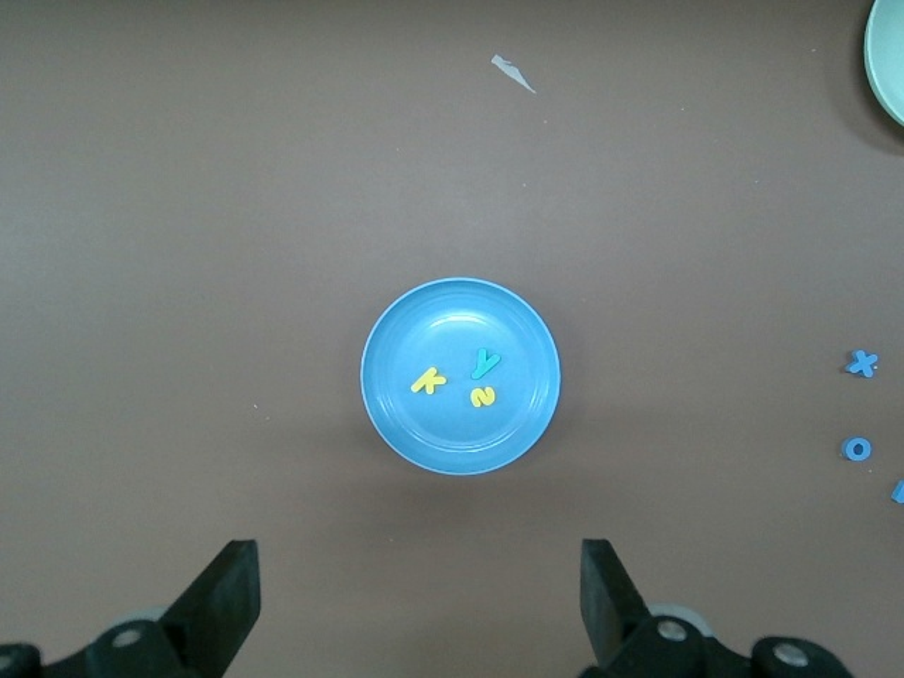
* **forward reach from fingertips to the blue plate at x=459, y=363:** 40 centimetres
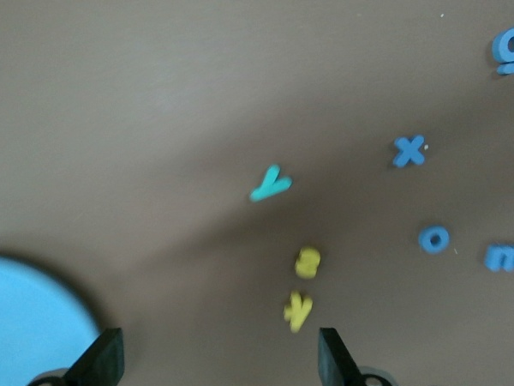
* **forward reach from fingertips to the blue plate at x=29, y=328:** 14 centimetres
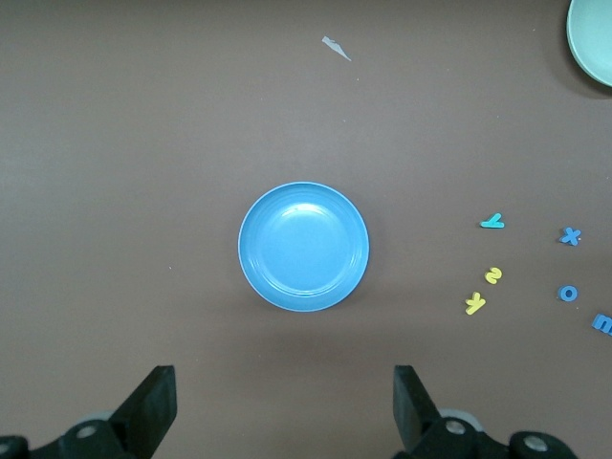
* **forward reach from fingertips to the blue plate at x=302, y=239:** 41 centimetres
